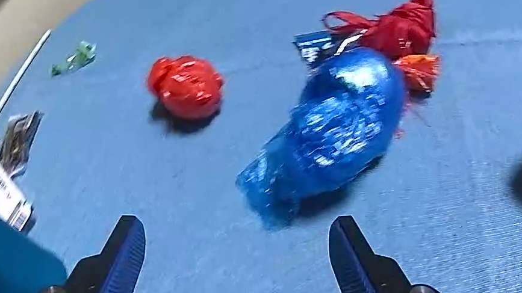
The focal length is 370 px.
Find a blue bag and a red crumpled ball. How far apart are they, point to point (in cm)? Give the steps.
Blue bag: at (330, 130), depth ≈ 19.7 cm
Red crumpled ball: at (185, 86), depth ≈ 28.4 cm
Difference in the image plane ≈ 9.6 cm
Depth difference = 28.4 − 19.7 = 8.7 cm
Distance = √(difference in the image plane² + depth difference²) = √(9.6² + 8.7²) = 13.0 cm
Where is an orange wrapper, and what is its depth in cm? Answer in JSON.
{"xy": [418, 71], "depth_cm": 24.5}
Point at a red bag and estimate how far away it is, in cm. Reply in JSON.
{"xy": [397, 25], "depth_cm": 24.7}
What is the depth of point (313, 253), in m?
0.210
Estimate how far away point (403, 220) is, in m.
0.204
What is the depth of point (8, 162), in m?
0.363
